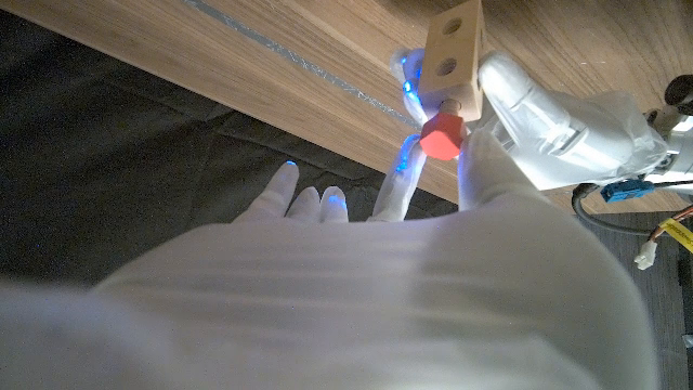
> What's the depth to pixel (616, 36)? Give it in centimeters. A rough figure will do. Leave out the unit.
25
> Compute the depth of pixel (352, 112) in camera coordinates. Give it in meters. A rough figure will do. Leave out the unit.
0.47
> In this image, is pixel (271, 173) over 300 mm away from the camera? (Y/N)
Y.
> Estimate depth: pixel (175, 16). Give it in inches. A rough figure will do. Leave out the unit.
13
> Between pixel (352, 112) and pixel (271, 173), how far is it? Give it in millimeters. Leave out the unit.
255
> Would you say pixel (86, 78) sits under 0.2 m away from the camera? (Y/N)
N.
